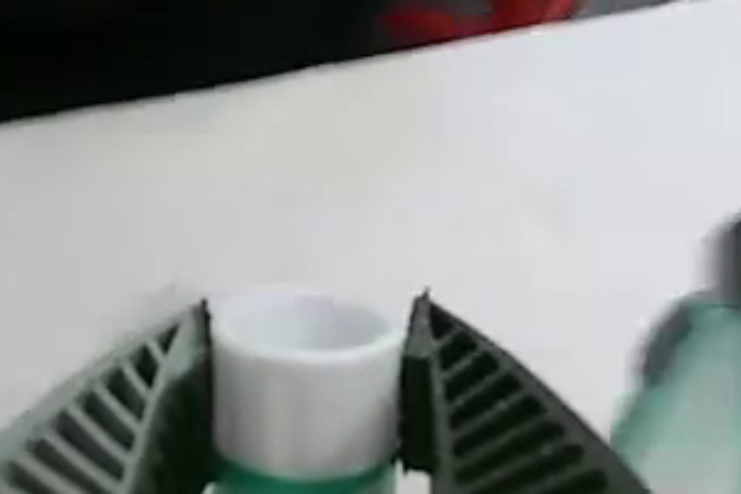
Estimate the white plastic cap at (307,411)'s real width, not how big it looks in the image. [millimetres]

20 mm

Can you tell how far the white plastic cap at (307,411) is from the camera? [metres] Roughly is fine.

0.12 m

